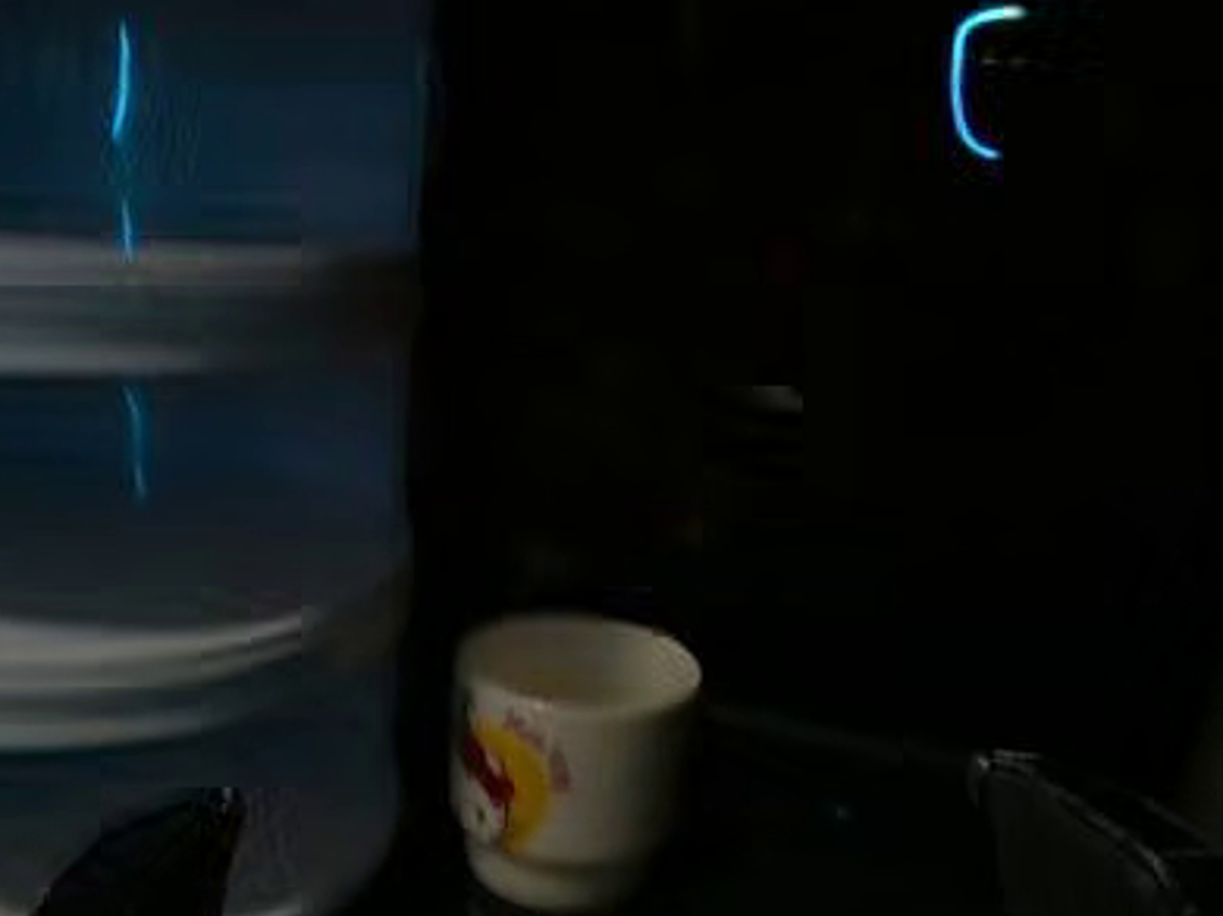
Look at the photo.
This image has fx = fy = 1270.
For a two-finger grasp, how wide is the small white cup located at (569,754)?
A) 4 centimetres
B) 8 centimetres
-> B) 8 centimetres
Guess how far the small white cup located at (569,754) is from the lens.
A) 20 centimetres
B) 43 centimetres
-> B) 43 centimetres
